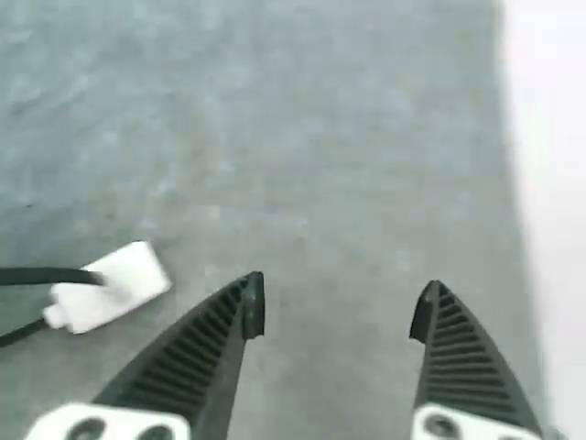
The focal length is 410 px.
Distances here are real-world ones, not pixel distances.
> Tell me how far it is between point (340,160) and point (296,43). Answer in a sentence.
The distance from point (340,160) to point (296,43) is 8.2 cm.
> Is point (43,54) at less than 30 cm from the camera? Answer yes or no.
Yes.
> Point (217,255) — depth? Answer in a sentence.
Looking through the camera, point (217,255) is about 25.3 cm away.
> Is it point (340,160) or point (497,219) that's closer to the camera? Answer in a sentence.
Comparing how far point (340,160) and point (497,219) are from the camera, the nearer is point (340,160).
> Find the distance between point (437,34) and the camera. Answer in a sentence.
The depth of point (437,34) is 32.4 cm.
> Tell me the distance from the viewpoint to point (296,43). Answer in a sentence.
Along the camera's viewing axis, point (296,43) is 27.4 cm out.
